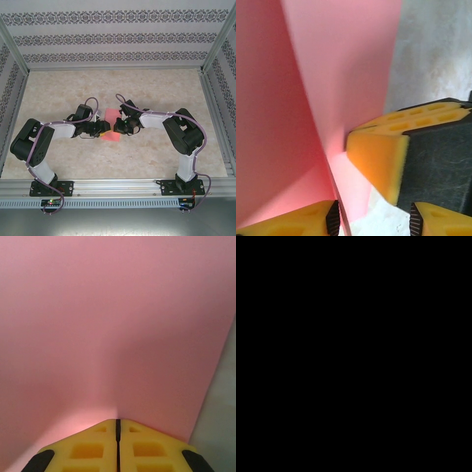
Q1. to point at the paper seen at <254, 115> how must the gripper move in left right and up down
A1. For a straight-on approach to the paper seen at <254, 115>, shift the end effector 4 centimetres to the left and 4 centimetres up.

